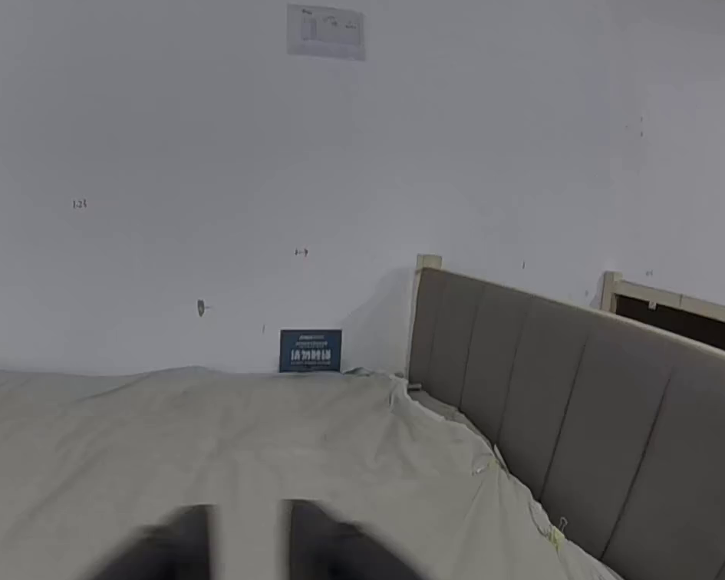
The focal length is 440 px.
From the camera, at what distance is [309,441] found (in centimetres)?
75.8

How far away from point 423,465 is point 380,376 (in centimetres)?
45.8

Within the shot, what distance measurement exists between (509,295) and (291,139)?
70.1 centimetres

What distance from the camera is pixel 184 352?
3.647 feet

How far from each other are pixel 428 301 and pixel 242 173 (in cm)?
58.6

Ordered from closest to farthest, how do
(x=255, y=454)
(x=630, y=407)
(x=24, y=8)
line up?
(x=630, y=407) < (x=255, y=454) < (x=24, y=8)

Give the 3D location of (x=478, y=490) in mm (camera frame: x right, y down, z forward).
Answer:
(193, 302, 624)

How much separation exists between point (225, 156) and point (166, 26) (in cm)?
41.7

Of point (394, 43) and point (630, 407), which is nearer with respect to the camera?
point (630, 407)

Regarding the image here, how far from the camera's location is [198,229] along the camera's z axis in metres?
1.082

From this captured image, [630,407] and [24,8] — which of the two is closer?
[630,407]

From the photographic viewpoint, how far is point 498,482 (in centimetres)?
62.6

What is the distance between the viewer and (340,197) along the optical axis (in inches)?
46.84

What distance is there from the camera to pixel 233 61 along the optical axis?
1046mm

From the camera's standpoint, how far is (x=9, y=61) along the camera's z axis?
834 millimetres

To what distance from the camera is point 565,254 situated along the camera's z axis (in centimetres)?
146.1

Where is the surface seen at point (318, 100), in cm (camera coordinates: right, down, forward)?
(-10.2, -52.1, 113.2)

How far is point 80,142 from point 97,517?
95.6cm

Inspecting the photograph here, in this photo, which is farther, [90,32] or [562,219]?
[562,219]

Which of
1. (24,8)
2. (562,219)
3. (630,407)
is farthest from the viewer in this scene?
(562,219)

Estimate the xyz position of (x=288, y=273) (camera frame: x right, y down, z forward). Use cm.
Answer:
(-20.1, -4.6, 117.4)

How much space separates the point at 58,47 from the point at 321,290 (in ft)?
3.375

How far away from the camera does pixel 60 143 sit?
92.8cm
